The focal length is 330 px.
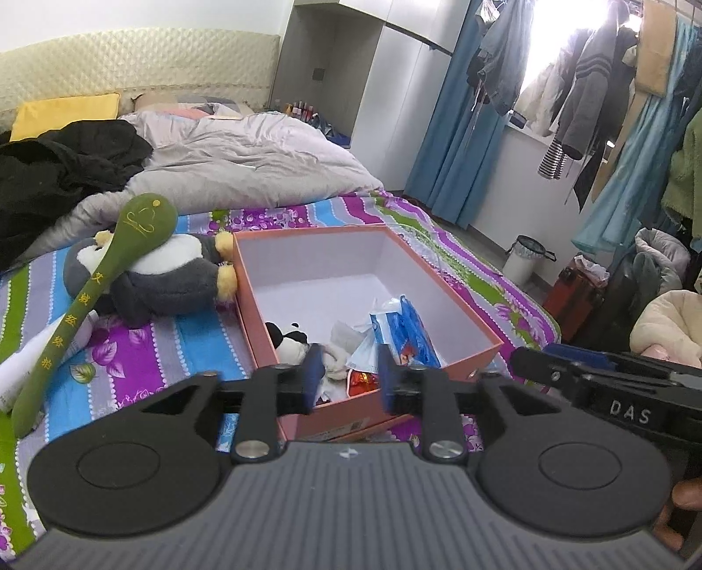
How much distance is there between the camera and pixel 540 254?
193.7 centimetres

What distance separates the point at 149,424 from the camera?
0.197 feet

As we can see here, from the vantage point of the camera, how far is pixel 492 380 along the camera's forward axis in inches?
3.59

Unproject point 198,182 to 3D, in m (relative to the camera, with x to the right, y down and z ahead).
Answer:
(-0.352, -0.218, 0.682)

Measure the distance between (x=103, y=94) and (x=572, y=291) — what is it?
2.749 m

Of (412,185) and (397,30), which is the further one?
(412,185)

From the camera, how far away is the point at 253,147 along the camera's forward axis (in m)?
1.060

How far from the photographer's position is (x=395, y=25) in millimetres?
1579

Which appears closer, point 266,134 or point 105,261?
point 105,261

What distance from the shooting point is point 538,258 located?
1955 mm

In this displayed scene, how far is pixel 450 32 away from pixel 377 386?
2479 millimetres

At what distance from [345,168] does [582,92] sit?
36.63 inches

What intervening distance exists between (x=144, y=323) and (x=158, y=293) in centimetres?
7.1

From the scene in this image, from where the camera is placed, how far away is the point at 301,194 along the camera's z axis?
86.9 centimetres

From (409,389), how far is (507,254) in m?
2.462

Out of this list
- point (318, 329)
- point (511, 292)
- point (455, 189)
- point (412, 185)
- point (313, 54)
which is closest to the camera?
point (318, 329)

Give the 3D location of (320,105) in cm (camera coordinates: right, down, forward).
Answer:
(-21.4, -122.0, 211.8)

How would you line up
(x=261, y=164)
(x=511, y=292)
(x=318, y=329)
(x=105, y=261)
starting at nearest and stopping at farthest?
(x=105, y=261), (x=318, y=329), (x=511, y=292), (x=261, y=164)

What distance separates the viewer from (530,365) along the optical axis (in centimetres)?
18.2

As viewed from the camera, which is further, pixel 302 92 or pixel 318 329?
pixel 302 92

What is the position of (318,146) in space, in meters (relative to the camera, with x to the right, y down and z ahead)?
(-0.129, -0.521, 1.238)

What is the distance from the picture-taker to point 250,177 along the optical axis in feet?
2.530

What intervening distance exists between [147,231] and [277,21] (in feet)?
6.403
